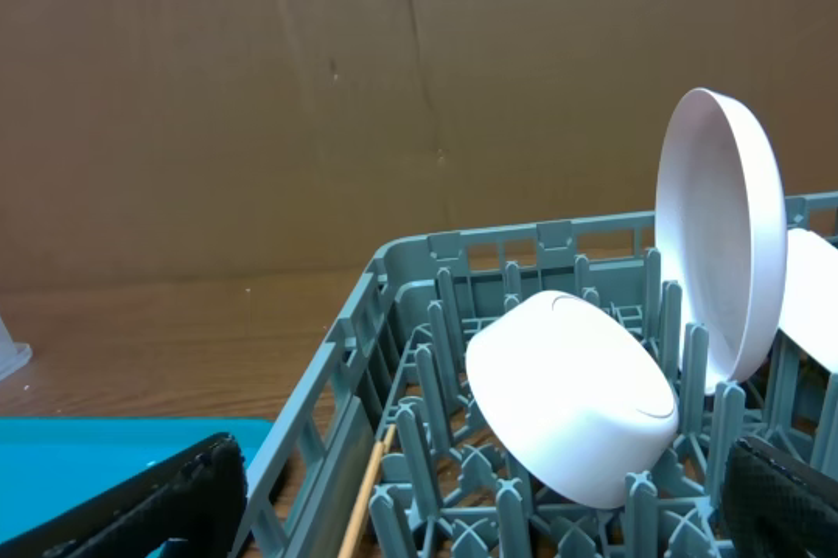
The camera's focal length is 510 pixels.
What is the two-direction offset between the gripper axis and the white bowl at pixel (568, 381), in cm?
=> right by 3.8; down by 6.6
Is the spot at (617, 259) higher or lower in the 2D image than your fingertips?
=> higher
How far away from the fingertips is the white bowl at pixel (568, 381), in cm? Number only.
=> 13.9
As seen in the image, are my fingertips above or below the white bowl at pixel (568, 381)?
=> below
